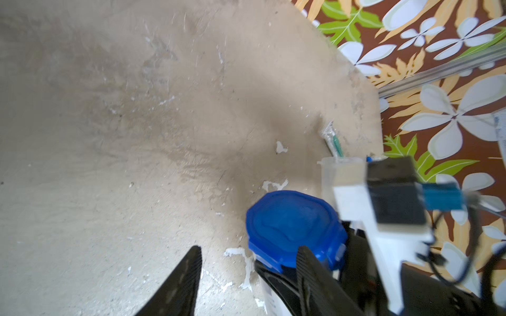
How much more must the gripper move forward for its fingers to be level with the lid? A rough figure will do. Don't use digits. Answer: Six centimetres.
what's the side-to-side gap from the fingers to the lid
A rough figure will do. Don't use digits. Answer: Right four centimetres.
